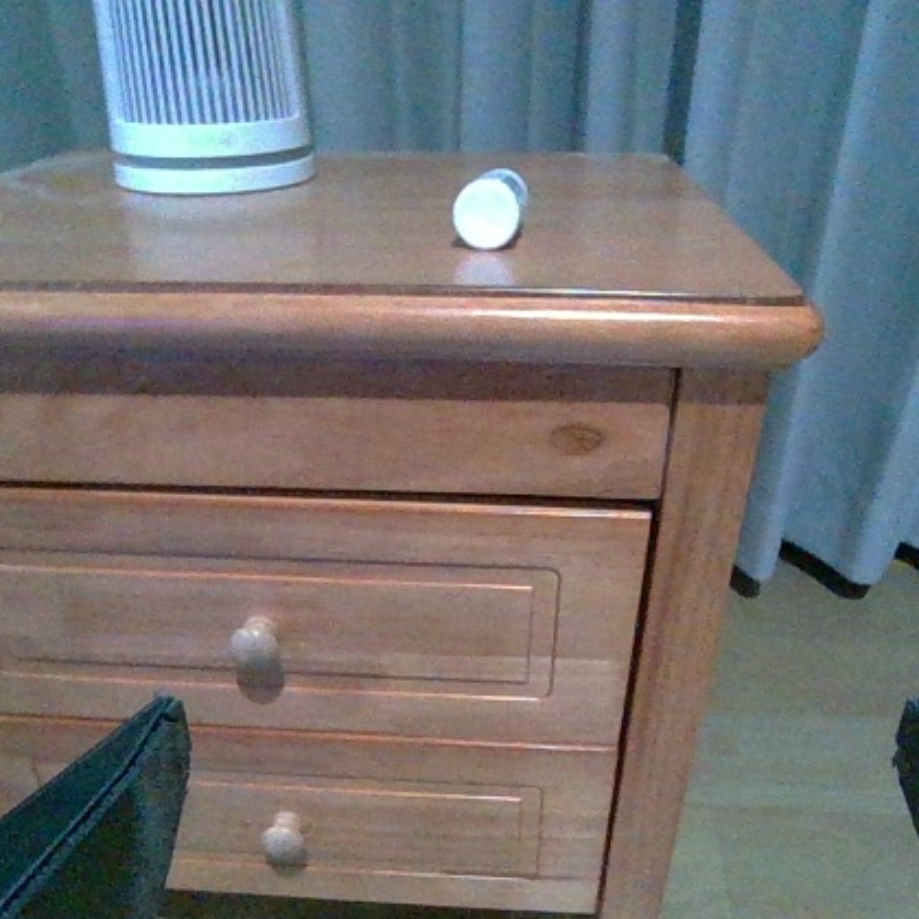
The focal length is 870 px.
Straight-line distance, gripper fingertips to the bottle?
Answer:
about 32.2 cm
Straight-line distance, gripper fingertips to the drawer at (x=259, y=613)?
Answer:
about 34.8 cm
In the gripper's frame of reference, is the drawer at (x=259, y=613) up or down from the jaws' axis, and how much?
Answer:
down by 17.9 cm
